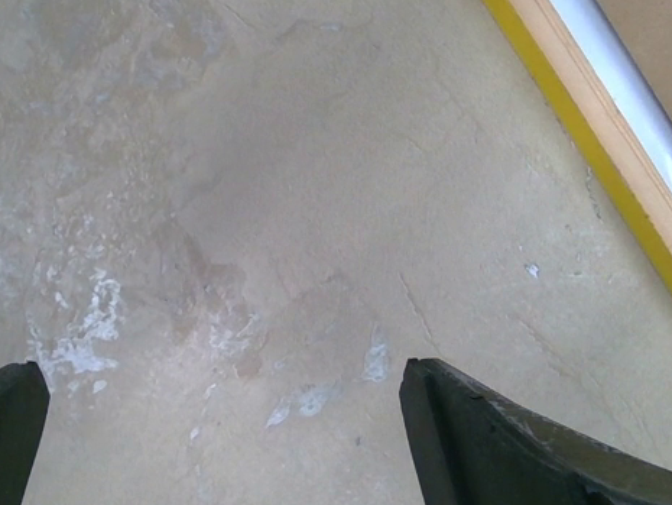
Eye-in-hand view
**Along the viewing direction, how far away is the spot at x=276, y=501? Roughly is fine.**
I'd estimate 31 cm.

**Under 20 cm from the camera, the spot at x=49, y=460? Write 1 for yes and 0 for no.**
0

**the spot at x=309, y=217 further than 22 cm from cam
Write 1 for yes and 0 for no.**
1

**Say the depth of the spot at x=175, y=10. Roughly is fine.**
It's 29 cm away.

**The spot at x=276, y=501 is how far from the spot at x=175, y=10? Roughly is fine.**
Straight line: 24 cm.

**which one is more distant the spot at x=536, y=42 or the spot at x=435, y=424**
Probably the spot at x=536, y=42.

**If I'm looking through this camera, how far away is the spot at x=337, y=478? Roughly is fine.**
The depth is 31 cm.

